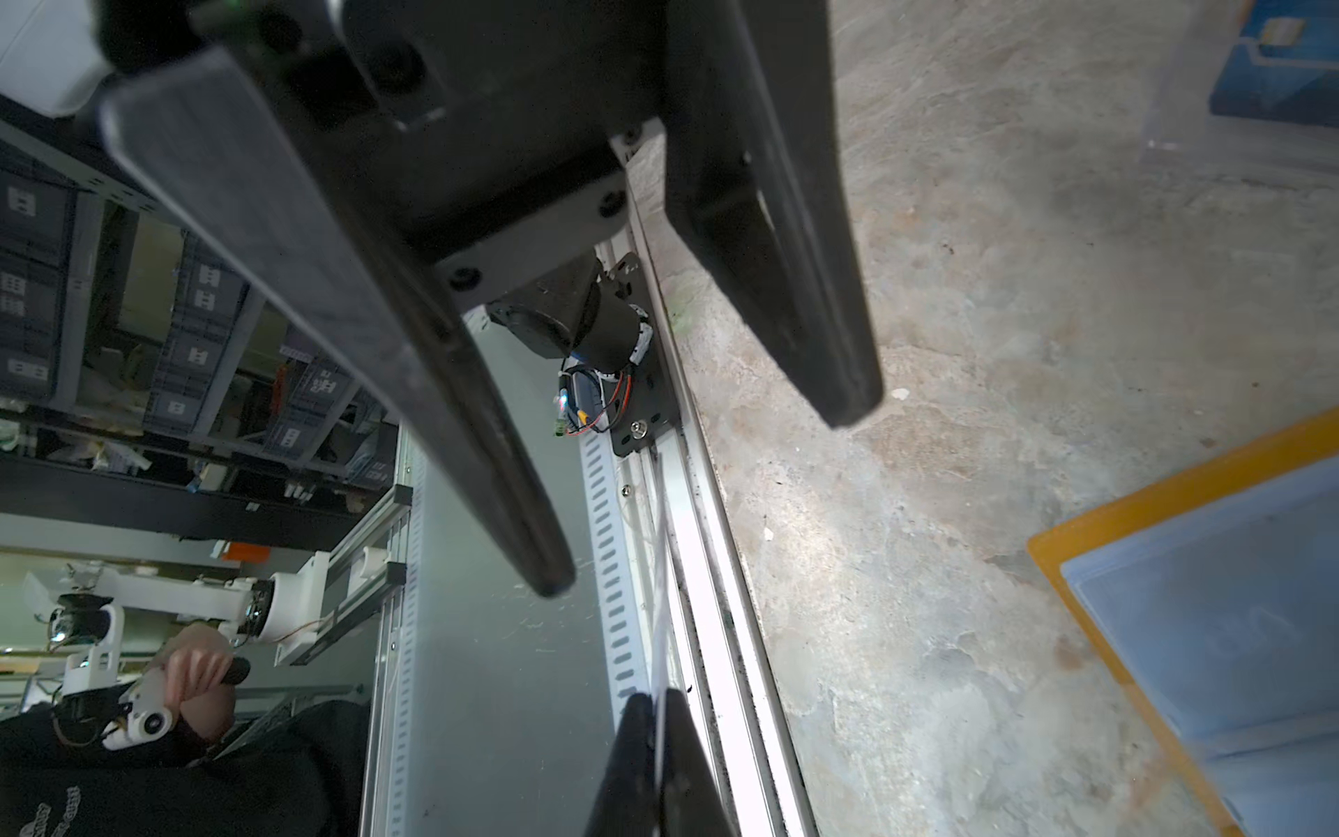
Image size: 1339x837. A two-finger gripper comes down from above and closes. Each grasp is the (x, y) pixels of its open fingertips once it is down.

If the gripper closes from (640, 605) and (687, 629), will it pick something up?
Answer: Yes

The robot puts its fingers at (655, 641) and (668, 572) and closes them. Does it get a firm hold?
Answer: No

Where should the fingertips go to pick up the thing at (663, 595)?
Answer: [[653, 627], [688, 536]]

